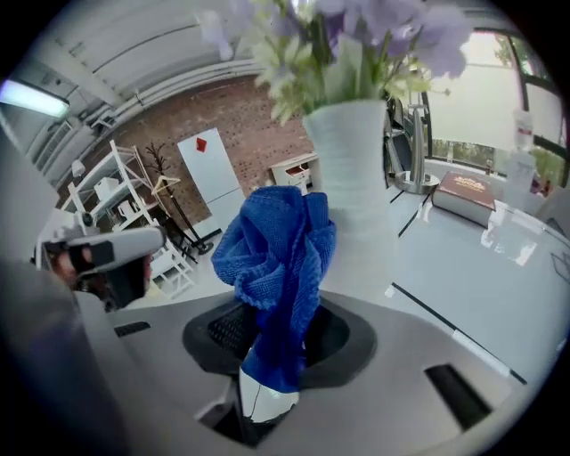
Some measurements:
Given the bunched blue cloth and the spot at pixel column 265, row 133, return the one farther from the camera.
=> spot at pixel column 265, row 133
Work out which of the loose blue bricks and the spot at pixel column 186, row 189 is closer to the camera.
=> Loose blue bricks not found.
